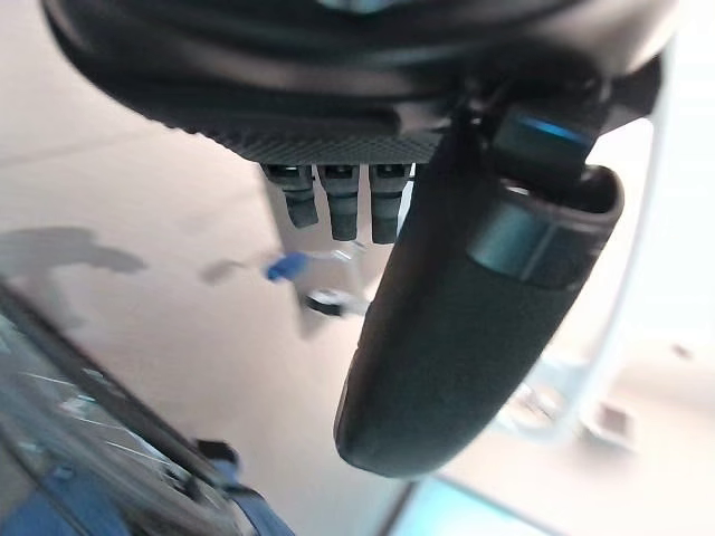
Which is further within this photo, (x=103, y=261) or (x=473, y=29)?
(x=103, y=261)

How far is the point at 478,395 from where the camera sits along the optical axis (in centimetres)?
6.2

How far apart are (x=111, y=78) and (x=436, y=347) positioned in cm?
6.3

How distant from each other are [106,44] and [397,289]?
0.176 ft

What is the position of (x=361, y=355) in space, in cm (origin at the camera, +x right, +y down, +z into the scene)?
(-0.3, 1.7, 7.6)

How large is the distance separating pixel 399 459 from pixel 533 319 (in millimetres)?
46

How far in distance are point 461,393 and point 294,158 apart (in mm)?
60

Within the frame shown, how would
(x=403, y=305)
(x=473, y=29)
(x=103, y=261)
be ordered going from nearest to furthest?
1. (x=473, y=29)
2. (x=403, y=305)
3. (x=103, y=261)

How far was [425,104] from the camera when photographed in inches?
1.91

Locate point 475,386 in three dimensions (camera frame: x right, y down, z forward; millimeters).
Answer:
(18, 20, 62)

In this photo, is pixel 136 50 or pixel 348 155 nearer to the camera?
pixel 136 50

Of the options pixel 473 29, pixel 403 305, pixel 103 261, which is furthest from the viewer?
pixel 103 261

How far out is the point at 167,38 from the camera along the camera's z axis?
0.134 feet

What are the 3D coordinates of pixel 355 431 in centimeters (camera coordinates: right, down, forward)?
(-0.5, 3.6, 7.9)

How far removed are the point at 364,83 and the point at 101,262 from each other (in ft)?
2.141

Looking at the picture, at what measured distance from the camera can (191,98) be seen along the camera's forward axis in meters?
0.048

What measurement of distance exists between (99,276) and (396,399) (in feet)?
2.110

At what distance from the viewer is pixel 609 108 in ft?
0.150

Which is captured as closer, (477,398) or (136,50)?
(136,50)

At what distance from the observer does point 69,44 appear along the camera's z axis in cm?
4.3

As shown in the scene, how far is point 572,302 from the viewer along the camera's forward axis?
0.052 m

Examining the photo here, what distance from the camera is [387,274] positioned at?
6.8 cm

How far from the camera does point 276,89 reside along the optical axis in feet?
0.152
